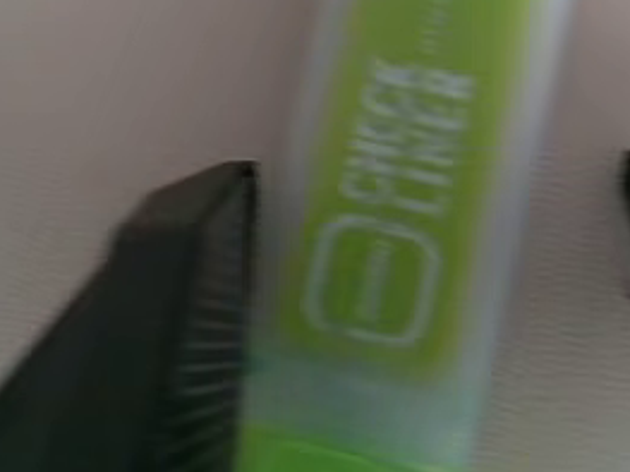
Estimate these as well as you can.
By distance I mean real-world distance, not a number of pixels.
distance from the spot at pixel (x=544, y=65) to the spot at pixel (x=384, y=276) is roughly 26 millimeters
distance from the spot at pixel (x=156, y=204) to the spot at pixel (x=451, y=116) is roughly 29 millimeters
distance from the spot at pixel (x=183, y=291) to the spot at pixel (x=585, y=128) is roughly 50 millimeters
